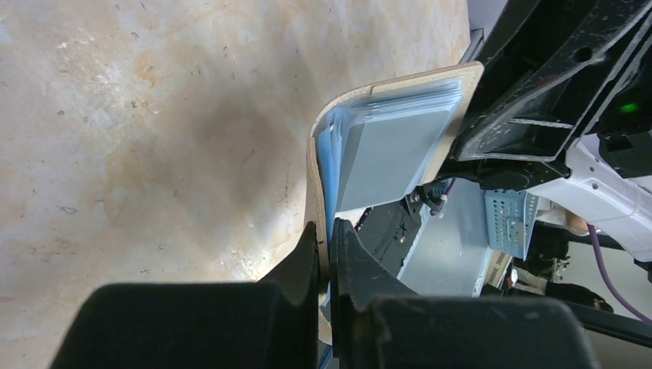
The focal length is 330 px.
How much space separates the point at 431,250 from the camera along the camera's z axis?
504 millimetres

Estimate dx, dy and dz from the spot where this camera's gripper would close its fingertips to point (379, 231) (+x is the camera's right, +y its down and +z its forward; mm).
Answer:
(53, 32, 216)

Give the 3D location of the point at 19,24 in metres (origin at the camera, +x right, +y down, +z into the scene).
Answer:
(-0.115, -0.059, 0.121)

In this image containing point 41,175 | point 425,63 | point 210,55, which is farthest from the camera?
point 425,63

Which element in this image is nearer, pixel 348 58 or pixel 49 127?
pixel 49 127

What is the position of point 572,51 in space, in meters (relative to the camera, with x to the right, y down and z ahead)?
(0.125, -0.069, 0.170)

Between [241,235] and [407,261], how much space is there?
0.900 ft

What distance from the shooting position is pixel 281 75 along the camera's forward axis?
22.8 cm

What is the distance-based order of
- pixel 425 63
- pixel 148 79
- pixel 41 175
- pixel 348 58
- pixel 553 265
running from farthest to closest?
pixel 553 265 → pixel 425 63 → pixel 348 58 → pixel 148 79 → pixel 41 175

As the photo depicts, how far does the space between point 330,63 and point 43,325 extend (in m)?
0.24

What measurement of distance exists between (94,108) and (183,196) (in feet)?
0.19

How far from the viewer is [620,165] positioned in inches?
11.15

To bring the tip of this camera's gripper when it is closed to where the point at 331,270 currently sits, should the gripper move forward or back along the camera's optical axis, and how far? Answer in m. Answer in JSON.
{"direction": "back", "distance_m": 0.057}

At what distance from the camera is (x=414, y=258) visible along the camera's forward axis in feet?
1.48

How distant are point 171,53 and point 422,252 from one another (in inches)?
16.08

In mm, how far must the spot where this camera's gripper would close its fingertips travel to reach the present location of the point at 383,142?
51

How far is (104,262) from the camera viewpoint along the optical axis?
153 mm

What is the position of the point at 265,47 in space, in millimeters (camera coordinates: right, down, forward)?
(-42, -89, 214)

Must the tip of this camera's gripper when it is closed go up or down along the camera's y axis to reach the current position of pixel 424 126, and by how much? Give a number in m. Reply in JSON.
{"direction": "up", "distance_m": 0.049}

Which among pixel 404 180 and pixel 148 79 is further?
pixel 404 180

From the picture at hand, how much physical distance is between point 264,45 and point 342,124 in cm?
10.1

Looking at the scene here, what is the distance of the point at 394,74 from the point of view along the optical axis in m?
0.36

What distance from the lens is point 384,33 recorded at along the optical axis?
13.08 inches

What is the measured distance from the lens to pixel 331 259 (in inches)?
4.19

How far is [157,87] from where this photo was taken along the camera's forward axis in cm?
16.3

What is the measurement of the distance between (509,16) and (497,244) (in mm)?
727

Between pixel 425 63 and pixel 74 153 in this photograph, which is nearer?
pixel 74 153
